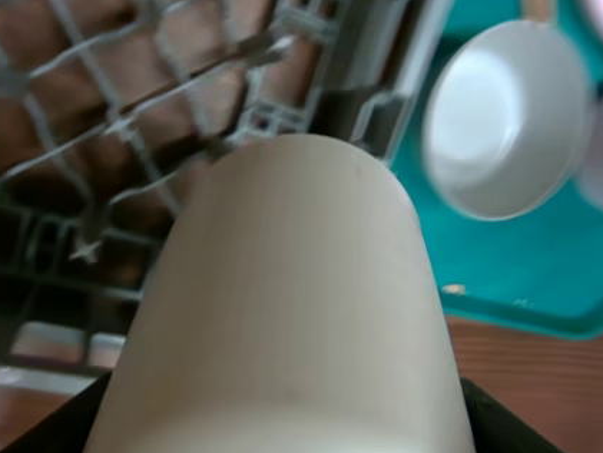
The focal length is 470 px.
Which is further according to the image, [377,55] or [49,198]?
[49,198]

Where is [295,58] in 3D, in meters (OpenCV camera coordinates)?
(-0.004, -0.099, 0.275)

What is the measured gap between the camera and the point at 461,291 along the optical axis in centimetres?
37.1

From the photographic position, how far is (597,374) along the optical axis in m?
0.46

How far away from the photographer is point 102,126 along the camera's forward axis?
25.1 centimetres

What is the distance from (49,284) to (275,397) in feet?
0.79

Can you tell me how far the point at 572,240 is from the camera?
393mm

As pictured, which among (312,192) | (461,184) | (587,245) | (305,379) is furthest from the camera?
(587,245)

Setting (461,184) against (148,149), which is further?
(461,184)

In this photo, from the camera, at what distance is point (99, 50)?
240mm

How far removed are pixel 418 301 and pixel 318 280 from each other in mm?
22

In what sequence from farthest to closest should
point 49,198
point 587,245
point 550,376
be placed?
point 550,376 > point 587,245 > point 49,198

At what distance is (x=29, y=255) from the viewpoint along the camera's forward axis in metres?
0.25

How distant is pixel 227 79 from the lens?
264 mm

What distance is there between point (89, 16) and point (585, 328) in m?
0.45

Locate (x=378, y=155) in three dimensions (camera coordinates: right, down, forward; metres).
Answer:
(0.035, -0.032, 0.211)

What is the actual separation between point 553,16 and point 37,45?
32.4 centimetres

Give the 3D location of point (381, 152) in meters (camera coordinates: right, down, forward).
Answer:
(0.035, -0.033, 0.209)

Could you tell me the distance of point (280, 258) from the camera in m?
0.08

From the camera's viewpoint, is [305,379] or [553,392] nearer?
[305,379]

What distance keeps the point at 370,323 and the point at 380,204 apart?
35 mm

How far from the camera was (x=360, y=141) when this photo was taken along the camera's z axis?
0.743 ft

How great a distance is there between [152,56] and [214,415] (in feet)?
0.77
